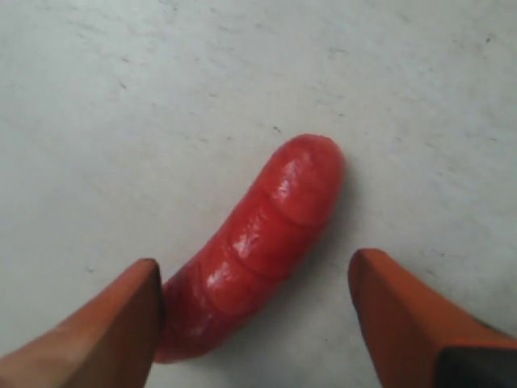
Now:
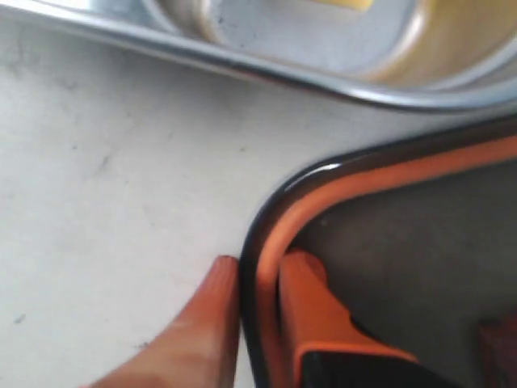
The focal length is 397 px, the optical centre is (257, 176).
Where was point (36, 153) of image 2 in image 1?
out of view
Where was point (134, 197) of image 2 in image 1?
out of view
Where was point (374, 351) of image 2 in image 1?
on the gripper
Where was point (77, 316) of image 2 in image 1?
out of view
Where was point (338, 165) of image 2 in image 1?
out of view
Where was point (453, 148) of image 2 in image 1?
out of view
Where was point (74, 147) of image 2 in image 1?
out of view
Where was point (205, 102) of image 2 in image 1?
out of view
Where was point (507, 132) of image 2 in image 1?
out of view
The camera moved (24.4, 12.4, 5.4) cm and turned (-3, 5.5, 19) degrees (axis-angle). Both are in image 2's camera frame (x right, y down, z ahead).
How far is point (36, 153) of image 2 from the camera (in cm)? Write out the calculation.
Same point in image 1: out of view, so can't triangulate
Depth by eye ≈ 11.3 cm
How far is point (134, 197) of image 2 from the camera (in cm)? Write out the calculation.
Same point in image 1: out of view, so can't triangulate
Depth by eye ≈ 11.5 cm
